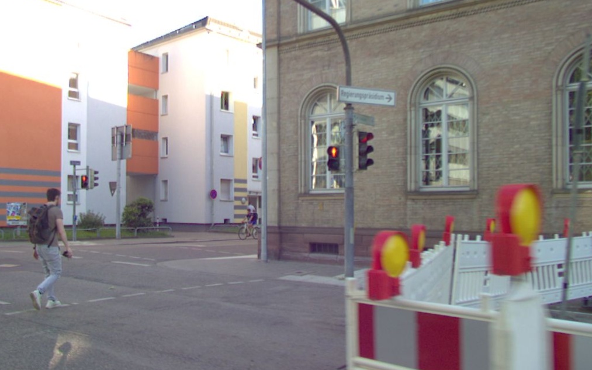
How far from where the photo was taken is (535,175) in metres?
13.0

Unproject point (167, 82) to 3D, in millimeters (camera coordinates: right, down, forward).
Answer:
(-8440, -6568, 37600)

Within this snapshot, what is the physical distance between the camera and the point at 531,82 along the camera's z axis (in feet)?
43.2

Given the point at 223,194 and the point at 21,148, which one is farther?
the point at 223,194

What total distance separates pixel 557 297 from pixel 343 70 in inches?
319

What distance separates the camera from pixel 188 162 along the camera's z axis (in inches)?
1421

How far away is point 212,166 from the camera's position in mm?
35597

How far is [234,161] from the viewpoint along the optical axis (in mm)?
37225

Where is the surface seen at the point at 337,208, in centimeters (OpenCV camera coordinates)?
(102, 58, 1538)

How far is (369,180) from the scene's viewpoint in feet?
49.0

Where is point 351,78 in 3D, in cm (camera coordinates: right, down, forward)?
(136, -263, 1533)

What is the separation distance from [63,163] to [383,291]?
2291 centimetres

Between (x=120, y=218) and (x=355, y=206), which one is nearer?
(x=355, y=206)

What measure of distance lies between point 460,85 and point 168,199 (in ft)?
86.7

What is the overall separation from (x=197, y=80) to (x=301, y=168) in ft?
70.8

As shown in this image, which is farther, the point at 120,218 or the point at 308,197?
the point at 120,218

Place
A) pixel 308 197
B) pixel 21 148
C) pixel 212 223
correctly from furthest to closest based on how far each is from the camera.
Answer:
pixel 212 223, pixel 21 148, pixel 308 197

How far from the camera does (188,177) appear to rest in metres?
36.0

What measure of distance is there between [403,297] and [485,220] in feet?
11.1

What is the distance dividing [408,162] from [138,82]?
1032 inches

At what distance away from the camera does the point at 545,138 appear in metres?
13.0

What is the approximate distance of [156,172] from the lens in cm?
3776

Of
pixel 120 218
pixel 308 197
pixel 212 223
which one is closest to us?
pixel 308 197
